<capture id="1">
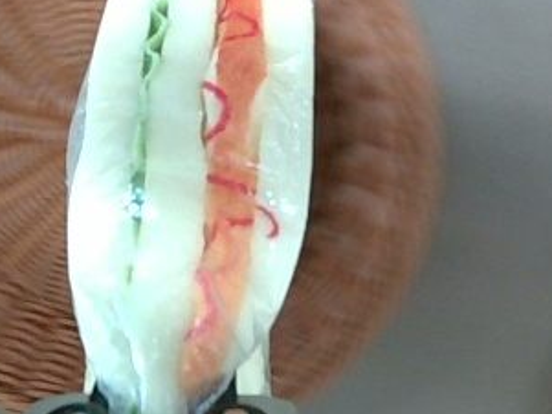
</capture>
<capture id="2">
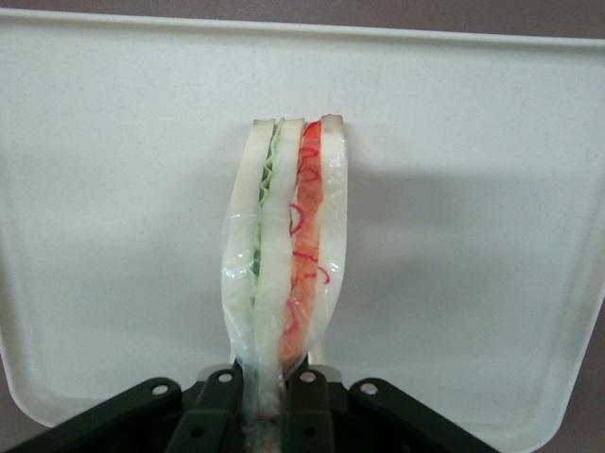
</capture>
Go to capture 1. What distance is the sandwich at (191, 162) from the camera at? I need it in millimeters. around 135 mm
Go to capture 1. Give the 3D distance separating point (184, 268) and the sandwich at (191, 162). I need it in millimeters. around 20 mm
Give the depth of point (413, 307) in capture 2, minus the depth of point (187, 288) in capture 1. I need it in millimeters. 106 mm
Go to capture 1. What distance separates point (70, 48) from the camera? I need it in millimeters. around 341 mm
